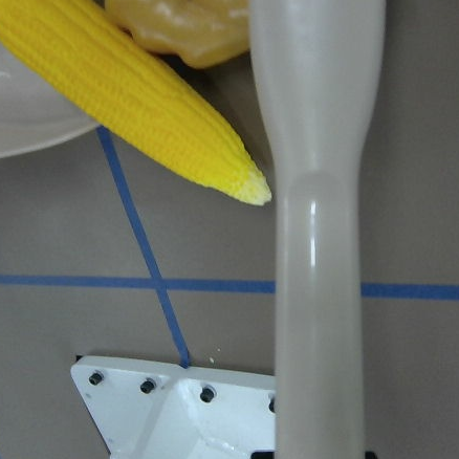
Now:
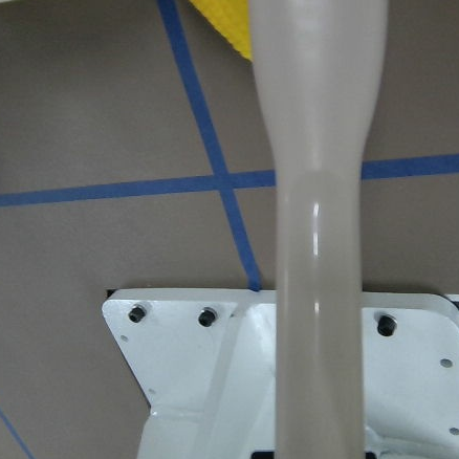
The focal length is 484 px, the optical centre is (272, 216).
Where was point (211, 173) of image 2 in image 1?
[149, 276]
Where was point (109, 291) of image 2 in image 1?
[77, 357]
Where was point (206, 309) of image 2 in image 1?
[147, 379]
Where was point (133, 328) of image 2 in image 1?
[94, 389]
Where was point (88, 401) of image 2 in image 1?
[62, 445]
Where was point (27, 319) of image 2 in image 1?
[15, 372]
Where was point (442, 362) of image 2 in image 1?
hidden
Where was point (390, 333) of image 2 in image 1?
[278, 411]
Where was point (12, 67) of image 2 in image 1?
[7, 188]
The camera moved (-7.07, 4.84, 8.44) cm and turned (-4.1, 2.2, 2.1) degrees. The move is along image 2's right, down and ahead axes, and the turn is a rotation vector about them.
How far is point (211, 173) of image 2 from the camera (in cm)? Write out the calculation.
Same point in image 1: (149, 276)
Lens distortion: small
With the camera's turn undone = (149, 276) rotated by (4.1, -2.2, -2.1) degrees = (132, 246)
Shift in x = 132 - 211 = -79 px
Pixels from centre = 132 - 272 = -140 px
Depth = (focal length * move right - pixels from centre * move ahead) / shift = (484 * (-7.07) - (-140) * 8.44) / (-79) = (-3421.88 - (-1181.6)) / (-79) = -2240.28 / (-79) = 28.4 cm
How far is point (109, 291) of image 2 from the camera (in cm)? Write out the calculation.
Same point in image 1: (77, 357)
Lens distortion: small
With the camera's turn undone = (77, 357) rotated by (4.1, -2.2, -2.1) degrees = (64, 329)
Shift in x = 64 - 109 = -45 px
Pixels from centre = 64 - 272 = -208 px
Depth = (focal length * move right - pixels from centre * move ahead) / shift = (484 * (-7.07) - (-208) * 8.44) / (-45) = (-3421.88 - (-1755.52)) / (-45) = -1666.36 / (-45) = 37.0 cm
